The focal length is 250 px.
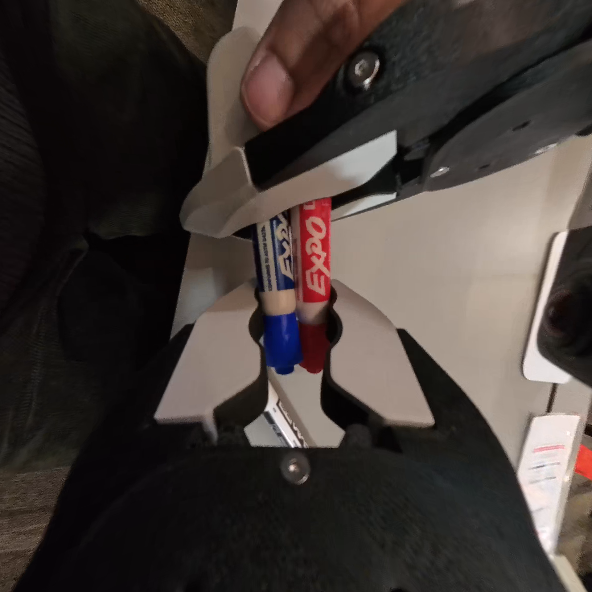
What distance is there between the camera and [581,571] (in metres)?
2.77

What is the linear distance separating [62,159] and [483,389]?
1.681 ft

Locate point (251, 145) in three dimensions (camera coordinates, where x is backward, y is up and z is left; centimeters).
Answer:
(-7.1, 4.3, 1.3)

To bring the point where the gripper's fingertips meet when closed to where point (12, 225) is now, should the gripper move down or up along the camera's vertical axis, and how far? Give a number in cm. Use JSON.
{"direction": "up", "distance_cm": 4.0}

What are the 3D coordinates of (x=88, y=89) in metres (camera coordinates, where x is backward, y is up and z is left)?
(-0.190, 0.158, 0.159)

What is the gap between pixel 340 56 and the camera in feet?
0.22

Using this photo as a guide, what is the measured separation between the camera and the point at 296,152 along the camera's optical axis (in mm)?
63

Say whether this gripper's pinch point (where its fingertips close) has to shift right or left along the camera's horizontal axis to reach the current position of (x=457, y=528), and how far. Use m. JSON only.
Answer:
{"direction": "right", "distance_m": 0.028}

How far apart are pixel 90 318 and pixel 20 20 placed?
208mm

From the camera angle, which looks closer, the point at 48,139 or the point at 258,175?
the point at 258,175

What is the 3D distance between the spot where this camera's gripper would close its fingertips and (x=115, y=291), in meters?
0.20

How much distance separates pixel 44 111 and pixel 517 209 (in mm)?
488

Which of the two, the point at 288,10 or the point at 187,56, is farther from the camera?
the point at 187,56

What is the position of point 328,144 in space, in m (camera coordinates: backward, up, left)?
(-0.060, 0.037, -0.008)

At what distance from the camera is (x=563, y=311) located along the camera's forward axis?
8.0 centimetres

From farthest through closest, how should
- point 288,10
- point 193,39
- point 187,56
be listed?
point 193,39 > point 187,56 > point 288,10

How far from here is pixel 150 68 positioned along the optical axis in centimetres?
20.9

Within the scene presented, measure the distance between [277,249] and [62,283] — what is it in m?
0.21

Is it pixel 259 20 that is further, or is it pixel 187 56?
pixel 187 56

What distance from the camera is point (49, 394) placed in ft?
0.66

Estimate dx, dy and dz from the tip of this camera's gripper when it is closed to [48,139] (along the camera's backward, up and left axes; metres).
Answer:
(-0.038, 0.108, 0.183)

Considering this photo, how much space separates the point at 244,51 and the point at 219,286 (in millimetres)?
129

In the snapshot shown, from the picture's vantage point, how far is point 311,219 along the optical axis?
0.10 meters

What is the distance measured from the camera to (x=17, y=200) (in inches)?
6.43

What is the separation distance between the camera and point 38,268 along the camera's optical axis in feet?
0.63

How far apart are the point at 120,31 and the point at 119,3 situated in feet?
0.07

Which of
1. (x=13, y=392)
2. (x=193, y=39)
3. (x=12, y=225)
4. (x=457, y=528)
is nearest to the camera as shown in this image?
(x=457, y=528)
